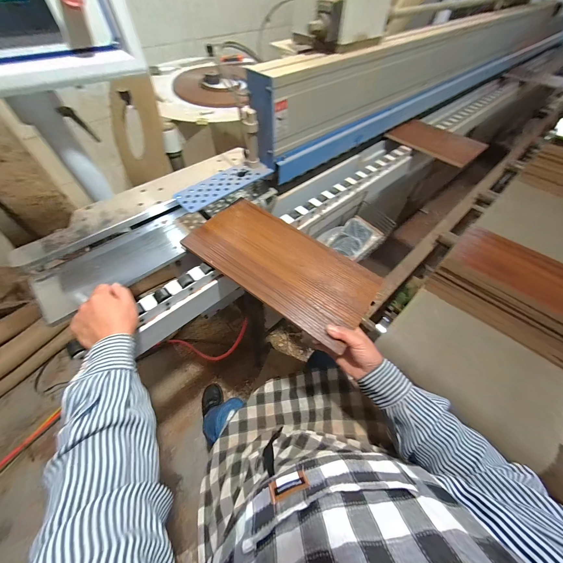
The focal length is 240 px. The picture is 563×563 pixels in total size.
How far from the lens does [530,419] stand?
556 mm

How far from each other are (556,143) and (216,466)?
74.17 inches

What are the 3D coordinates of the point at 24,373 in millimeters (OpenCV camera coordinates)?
(-1352, 484, 1246)

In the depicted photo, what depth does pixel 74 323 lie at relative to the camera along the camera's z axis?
1.223ft

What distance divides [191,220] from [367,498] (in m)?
0.570

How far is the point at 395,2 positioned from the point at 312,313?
6.201ft

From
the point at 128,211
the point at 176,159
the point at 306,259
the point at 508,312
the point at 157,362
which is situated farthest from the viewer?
the point at 157,362

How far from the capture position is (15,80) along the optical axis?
1.352 ft

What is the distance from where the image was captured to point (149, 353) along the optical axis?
3.980 feet

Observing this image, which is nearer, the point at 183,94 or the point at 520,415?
the point at 520,415

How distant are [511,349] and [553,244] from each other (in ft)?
2.330

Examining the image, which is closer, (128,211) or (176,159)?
(128,211)

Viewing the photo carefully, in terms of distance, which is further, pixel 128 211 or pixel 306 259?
pixel 128 211

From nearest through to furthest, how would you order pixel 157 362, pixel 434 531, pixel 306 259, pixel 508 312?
1. pixel 434 531
2. pixel 306 259
3. pixel 508 312
4. pixel 157 362

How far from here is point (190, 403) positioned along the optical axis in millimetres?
1148

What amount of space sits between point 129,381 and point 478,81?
1.939m

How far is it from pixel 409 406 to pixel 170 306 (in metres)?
0.447

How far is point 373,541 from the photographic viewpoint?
0.653 ft

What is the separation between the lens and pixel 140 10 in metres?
1.777

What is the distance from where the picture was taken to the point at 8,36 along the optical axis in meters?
0.380

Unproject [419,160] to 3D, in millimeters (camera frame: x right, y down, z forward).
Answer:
(716, -627, 1232)

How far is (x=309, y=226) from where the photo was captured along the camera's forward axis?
0.609m

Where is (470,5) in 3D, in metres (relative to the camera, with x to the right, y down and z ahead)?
(0.823, -1.203, 1.034)
